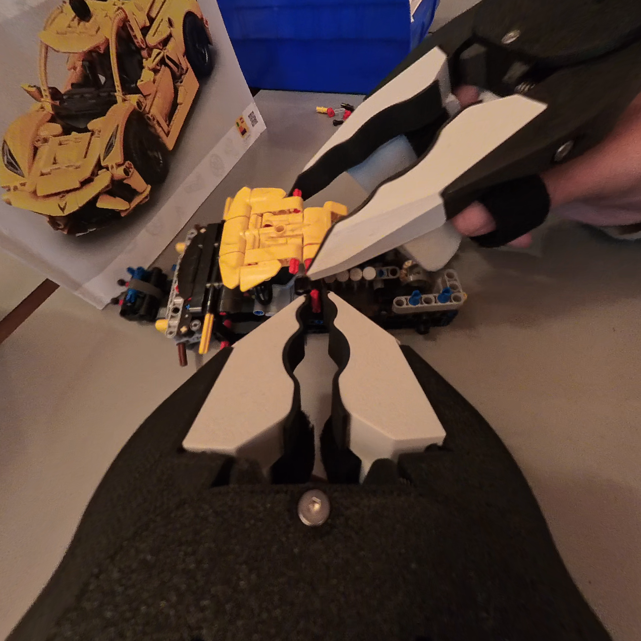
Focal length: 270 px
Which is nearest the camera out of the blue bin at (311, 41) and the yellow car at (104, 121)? the yellow car
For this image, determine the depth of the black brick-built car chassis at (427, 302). 0.161 meters
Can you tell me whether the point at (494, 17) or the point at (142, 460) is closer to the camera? the point at (142, 460)
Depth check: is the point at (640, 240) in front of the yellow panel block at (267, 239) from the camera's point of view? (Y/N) N
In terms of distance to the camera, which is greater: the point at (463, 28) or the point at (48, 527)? the point at (48, 527)
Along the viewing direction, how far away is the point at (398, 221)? 0.107 meters
